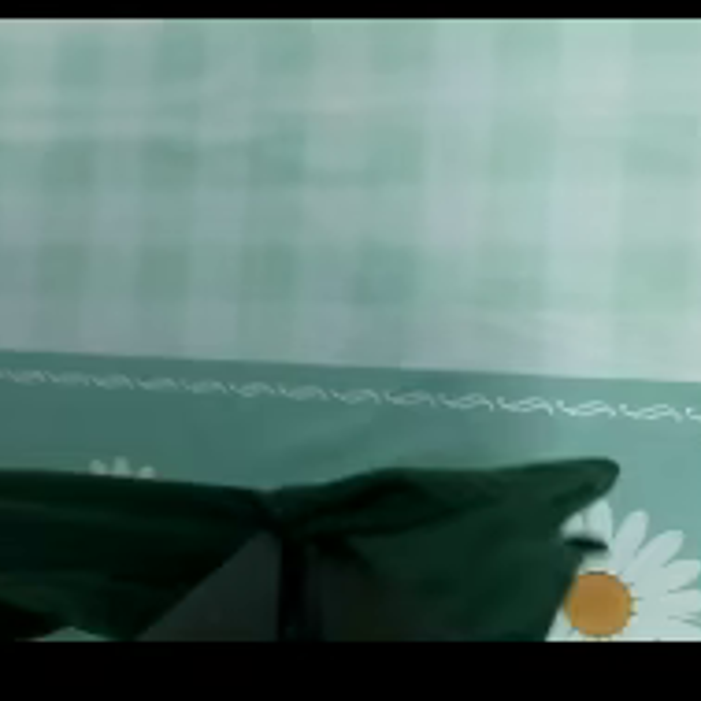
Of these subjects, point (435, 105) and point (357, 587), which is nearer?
point (357, 587)

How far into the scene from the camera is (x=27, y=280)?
618 millimetres

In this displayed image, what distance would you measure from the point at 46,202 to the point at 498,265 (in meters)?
0.33

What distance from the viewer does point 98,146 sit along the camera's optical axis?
0.61 m

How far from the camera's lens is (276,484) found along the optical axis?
0.57 metres

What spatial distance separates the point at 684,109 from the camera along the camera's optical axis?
0.54 metres

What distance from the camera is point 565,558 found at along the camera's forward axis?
1.728 feet

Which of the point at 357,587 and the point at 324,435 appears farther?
the point at 324,435

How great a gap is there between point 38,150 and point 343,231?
0.24m

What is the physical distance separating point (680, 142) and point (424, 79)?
16.3cm

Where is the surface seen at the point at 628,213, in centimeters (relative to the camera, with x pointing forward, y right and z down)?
(53.7, 16.9, -8.4)

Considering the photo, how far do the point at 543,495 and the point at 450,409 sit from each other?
0.08m

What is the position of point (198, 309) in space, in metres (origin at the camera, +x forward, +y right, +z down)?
(0.589, -0.106, -0.029)

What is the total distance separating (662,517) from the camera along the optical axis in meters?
0.52

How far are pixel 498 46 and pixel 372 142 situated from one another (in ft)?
0.33

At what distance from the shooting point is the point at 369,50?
58.1cm

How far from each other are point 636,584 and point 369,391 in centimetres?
19.9

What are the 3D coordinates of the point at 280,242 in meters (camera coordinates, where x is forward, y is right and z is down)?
(0.580, -0.048, -0.073)

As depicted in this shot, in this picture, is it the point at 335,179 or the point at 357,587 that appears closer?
the point at 357,587

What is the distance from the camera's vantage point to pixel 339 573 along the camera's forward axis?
16.1 centimetres

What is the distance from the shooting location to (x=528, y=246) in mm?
547
